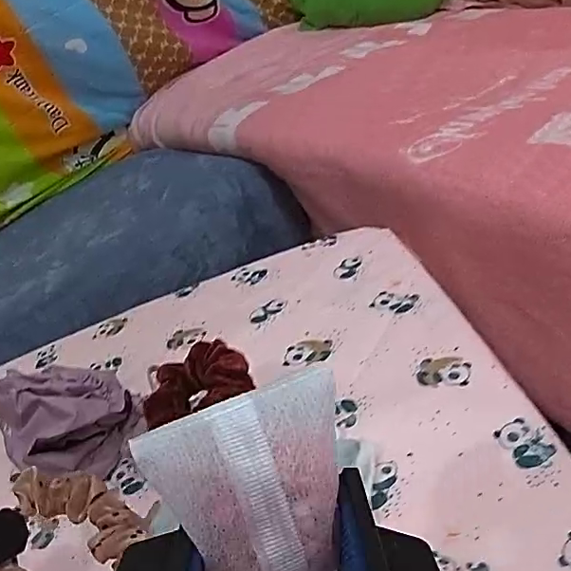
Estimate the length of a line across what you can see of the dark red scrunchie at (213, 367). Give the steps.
Actual size ≈ 6.0 cm
Opposite edges: (146, 397), (245, 358)
Size in the image = √((245 - 146)² + (397 - 358)²) = 106 px
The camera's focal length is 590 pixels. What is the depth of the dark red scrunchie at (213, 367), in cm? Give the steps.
Depth = focal length × actual size / size in the image = 590 × 6.0 / 106 = 33.4 cm
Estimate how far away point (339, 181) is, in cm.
62.3
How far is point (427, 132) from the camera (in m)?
0.532
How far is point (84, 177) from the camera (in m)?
1.025
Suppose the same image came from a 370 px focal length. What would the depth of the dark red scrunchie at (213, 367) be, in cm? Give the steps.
Depth = focal length × actual size / size in the image = 370 × 6.0 / 106 = 20.9 cm
